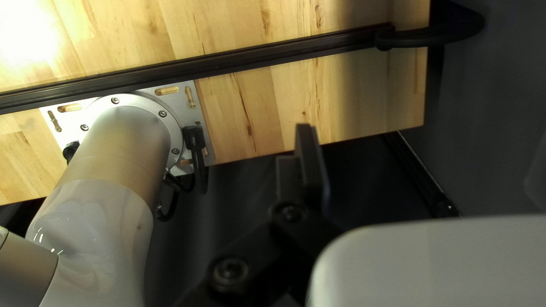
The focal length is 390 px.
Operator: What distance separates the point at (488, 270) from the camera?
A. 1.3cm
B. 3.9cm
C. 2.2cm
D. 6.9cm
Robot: D.
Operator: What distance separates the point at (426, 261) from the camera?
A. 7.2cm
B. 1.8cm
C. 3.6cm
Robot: A.
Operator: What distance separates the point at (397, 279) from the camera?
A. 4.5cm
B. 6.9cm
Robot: B.
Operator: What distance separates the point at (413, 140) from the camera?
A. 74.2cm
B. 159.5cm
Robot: A.
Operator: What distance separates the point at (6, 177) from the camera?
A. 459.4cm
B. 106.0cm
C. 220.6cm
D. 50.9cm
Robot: D.
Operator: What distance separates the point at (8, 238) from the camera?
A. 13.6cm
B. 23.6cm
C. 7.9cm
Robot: B.
